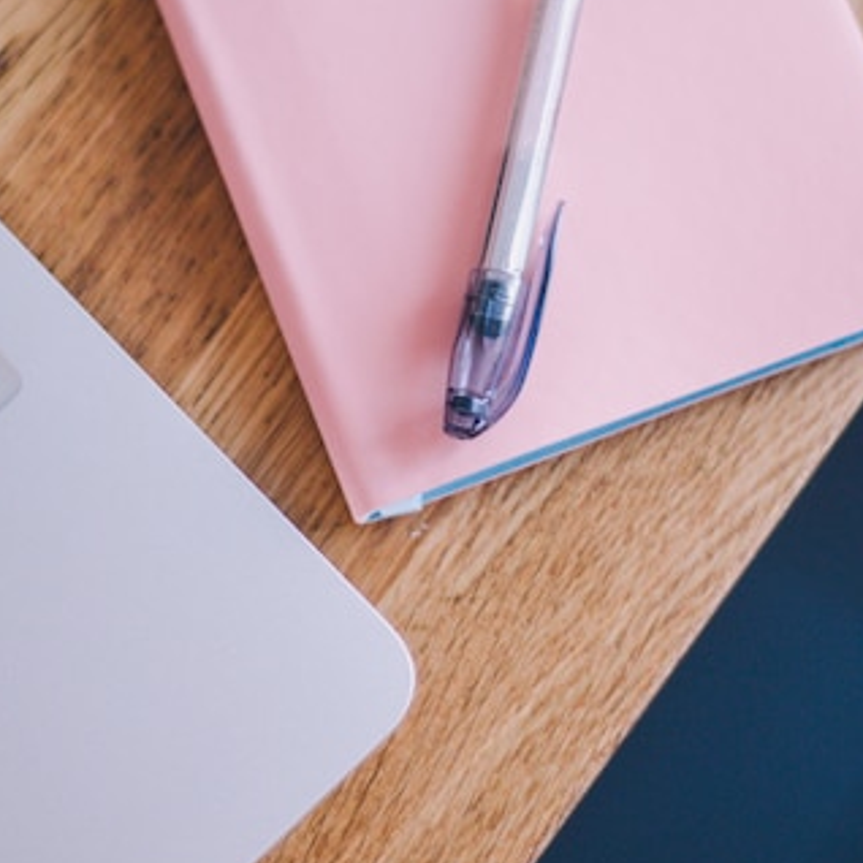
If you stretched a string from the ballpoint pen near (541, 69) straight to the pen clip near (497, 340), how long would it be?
Approx. 2.0 inches.
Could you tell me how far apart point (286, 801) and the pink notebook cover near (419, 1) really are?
Approx. 5.7 inches.
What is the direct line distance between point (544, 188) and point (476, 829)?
Approx. 4.5 inches.
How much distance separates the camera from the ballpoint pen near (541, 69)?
Approx. 14.9 inches.
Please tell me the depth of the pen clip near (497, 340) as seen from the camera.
Approx. 14.6 inches.
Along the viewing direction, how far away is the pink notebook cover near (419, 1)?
Approx. 15.3 inches.
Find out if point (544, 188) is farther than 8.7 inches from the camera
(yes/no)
Yes.
